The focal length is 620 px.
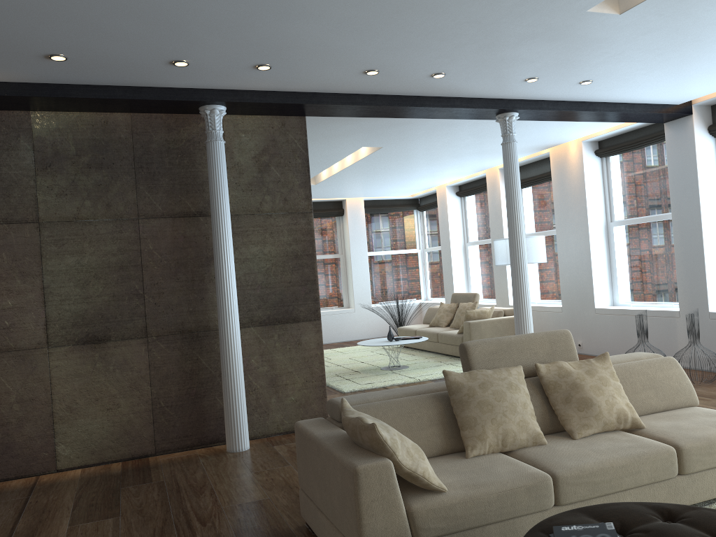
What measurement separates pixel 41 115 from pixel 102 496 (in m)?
3.01

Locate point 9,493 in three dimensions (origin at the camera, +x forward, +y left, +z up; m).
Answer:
(4.50, 2.53, -1.64)

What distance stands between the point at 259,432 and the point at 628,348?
16.7 feet

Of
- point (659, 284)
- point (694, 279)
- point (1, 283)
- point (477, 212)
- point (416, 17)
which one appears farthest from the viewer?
point (477, 212)

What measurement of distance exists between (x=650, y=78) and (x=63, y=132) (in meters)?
5.20

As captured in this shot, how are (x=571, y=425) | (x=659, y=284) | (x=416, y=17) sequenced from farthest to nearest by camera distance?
(x=659, y=284)
(x=416, y=17)
(x=571, y=425)

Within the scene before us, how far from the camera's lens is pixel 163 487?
4.39 meters

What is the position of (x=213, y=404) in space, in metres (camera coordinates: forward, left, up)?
(5.40, 1.26, -1.18)

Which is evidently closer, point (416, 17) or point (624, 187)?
point (416, 17)

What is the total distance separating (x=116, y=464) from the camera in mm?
5055

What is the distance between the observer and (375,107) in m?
5.62

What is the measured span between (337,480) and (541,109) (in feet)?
15.3

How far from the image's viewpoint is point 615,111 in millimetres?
6551

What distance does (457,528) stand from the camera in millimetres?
2756

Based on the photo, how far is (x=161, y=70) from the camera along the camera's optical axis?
4556 millimetres

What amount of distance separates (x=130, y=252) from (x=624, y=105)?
5.20m

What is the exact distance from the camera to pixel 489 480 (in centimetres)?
291

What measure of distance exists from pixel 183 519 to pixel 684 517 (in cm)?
273

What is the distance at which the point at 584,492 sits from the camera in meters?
3.00

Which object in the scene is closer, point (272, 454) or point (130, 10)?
point (130, 10)

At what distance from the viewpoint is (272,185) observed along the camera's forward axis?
565 centimetres

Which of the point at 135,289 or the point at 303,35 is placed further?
the point at 135,289

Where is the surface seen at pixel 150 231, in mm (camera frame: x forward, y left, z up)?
(5267, 1761, 312)
